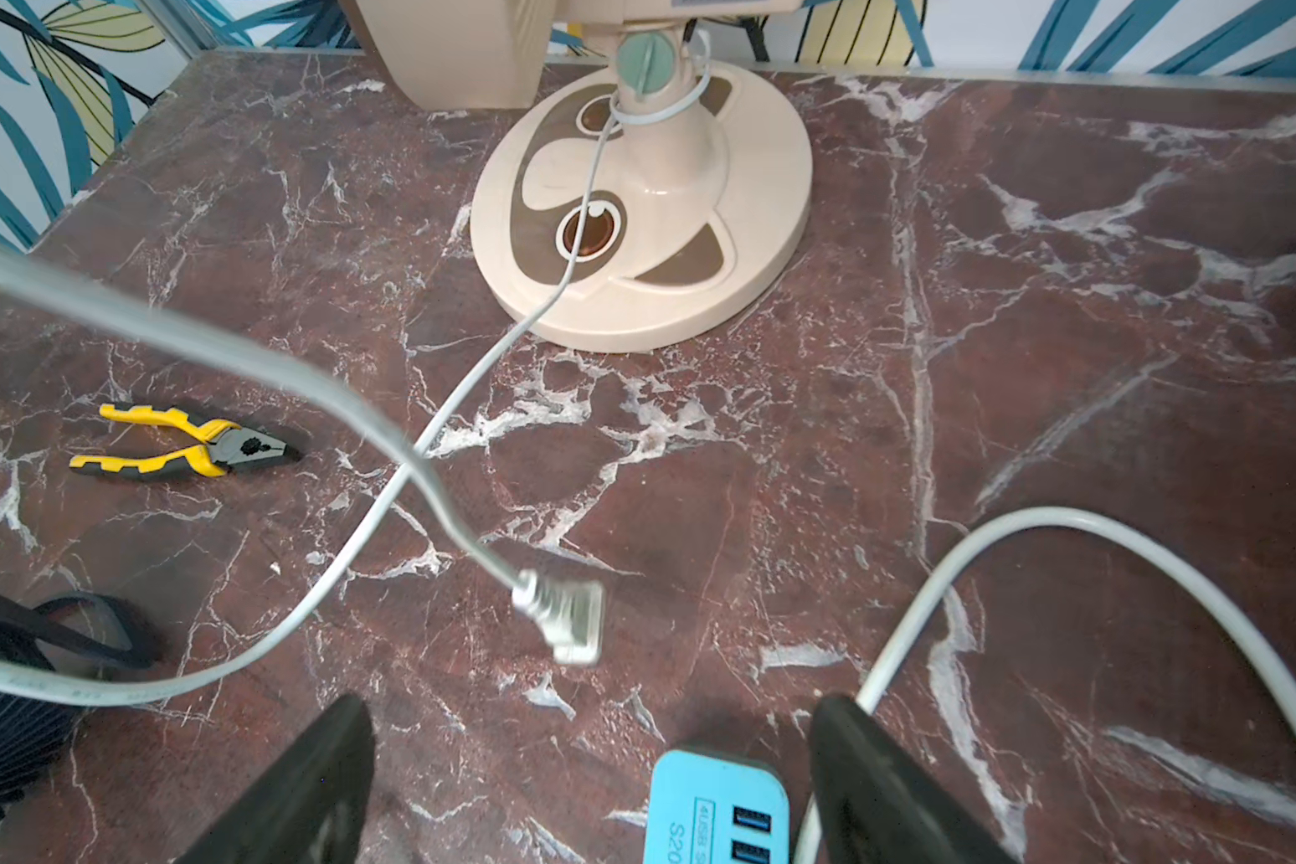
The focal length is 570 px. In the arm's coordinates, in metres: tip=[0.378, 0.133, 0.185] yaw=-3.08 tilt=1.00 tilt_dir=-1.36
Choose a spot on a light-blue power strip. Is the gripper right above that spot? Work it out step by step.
Light-blue power strip: pixel (716, 861)
Where the gripper would land: (680, 740)
Error right in the picture ≈ 0.012 m
Error up in the picture ≈ -0.035 m
Picture right, in the arm's axes = (cos(yaw), sin(yaw)) = (cos(-3.08), sin(-3.08)) = (-0.998, -0.062)
Picture up, in the arm's axes = (-sin(yaw), cos(yaw)) = (0.062, -0.998)
Move = error right × picture right + error up × picture up = 0.012 × (-0.998, -0.062) + (-0.035) × (0.062, -0.998) = (-0.014, 0.034) m
New position = tip + move = (0.378, 0.133) + (-0.014, 0.034) = (0.364, 0.167) m
Distance to move = √((-0.014)² + 0.034²) = 0.037 m
Lined up (within 0.02 m)? 0.037 ≥ 0.02, so no
